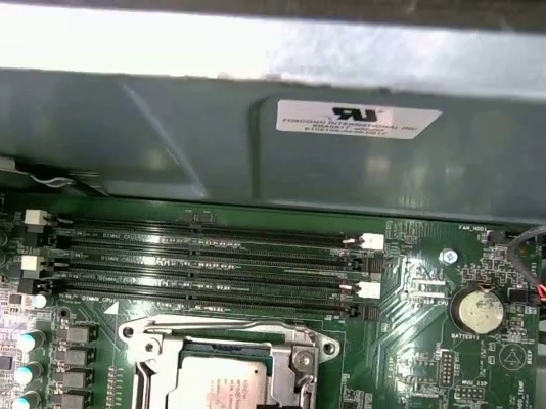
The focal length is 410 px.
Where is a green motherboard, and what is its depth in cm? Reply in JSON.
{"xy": [413, 337], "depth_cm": 18.7}
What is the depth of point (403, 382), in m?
0.186
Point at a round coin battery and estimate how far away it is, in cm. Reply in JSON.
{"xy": [481, 309], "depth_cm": 18.0}
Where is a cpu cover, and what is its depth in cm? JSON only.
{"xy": [152, 384], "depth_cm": 18.3}
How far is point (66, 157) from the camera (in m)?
0.141
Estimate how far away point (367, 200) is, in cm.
15.9
